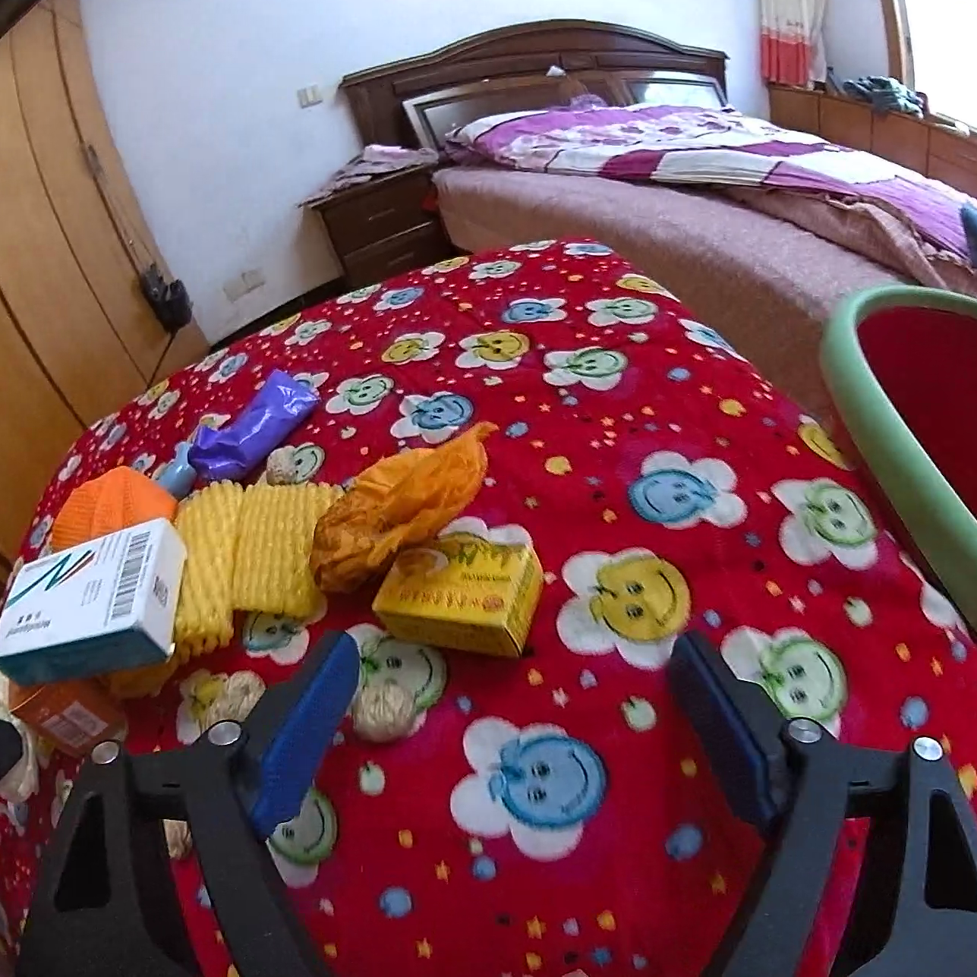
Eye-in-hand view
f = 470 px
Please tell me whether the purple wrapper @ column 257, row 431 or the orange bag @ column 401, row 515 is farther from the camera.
The farther one is the purple wrapper.
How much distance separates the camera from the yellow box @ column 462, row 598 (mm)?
118 millimetres from the camera.
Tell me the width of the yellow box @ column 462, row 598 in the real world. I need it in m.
Something like 0.044 metres.
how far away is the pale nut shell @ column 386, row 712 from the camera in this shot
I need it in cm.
Estimated at 11.4 centimetres.
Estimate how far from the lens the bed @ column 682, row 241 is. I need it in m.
It's 0.622 metres away.
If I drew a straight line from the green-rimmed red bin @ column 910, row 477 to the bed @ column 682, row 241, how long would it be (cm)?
Looks like 67.0 centimetres.
